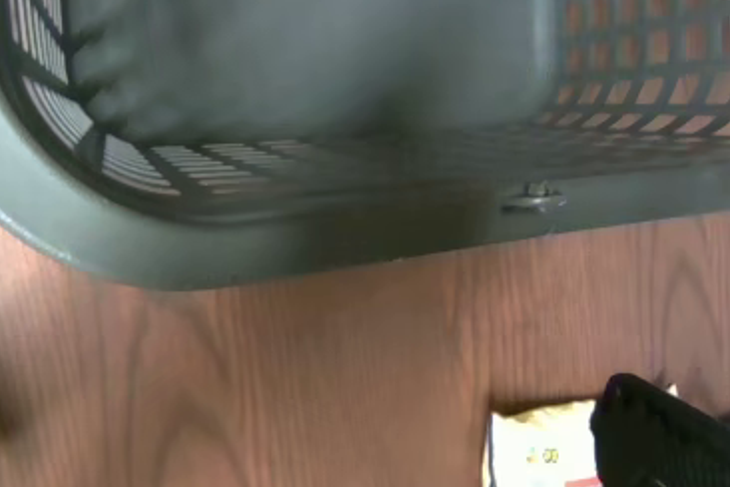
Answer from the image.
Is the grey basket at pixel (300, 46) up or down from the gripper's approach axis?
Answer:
down
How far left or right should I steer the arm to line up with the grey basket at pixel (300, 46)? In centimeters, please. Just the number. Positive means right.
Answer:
1.6
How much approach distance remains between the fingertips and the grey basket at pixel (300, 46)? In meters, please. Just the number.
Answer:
0.358
